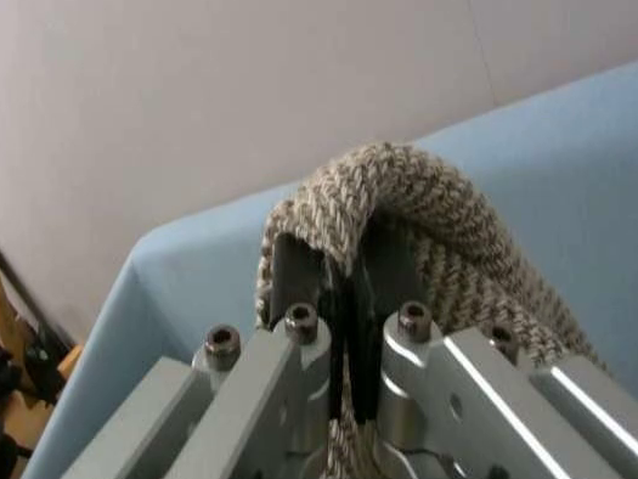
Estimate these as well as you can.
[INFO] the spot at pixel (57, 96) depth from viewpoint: 1.26 metres
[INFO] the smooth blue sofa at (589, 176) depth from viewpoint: 0.44 metres
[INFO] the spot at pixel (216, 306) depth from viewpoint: 1.05 metres
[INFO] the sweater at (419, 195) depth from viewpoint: 0.12 metres
